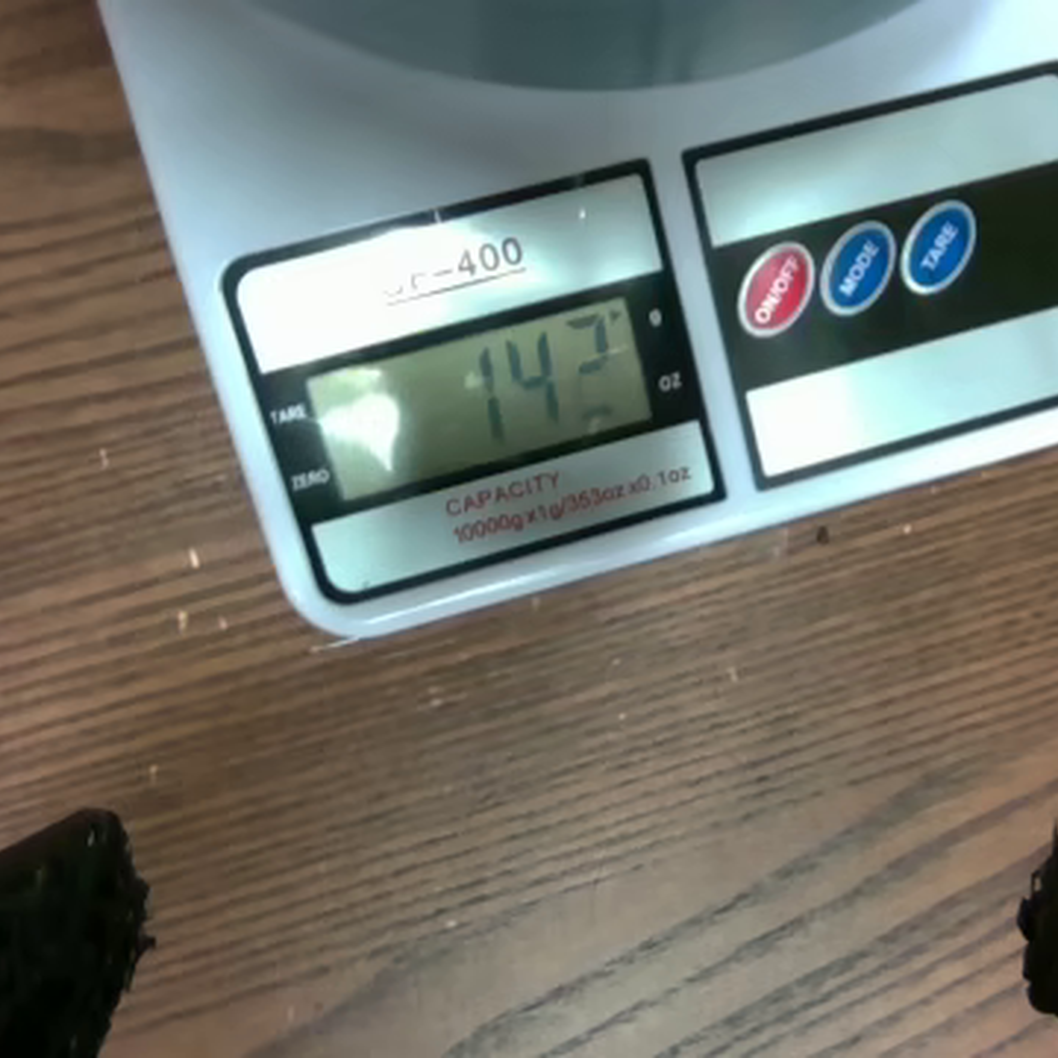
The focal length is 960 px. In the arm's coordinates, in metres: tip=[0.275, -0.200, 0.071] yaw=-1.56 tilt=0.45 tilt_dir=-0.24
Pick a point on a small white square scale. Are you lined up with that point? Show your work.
Small white square scale: pixel (627, 321)
Going straight down, the gripper lands at: (553, 706)
Offset right in the image ≈ 0.011 m
Offset up in the image ≈ 0.066 m
Image right, in the arm's axes = (cos(yaw), sin(yaw)) = (cos(-1.56), sin(-1.56)) = (0.011, -1.000)
Image up, in the arm's axes = (-sin(yaw), cos(yaw)) = (1.000, 0.011)
Move = offset right × image right + offset up × image up = 0.011 × (0.011, -1.000) + 0.066 × (1.000, 0.011) = (0.066, -0.010) m
Goal = tip + move = (0.275, -0.200) + (0.066, -0.010) = (0.341, -0.210) m
Distance to move = √(0.066² + (-0.010)²) = 0.067 m
Lined up (within 0.02 m)? 0.067 ≥ 0.02, so no
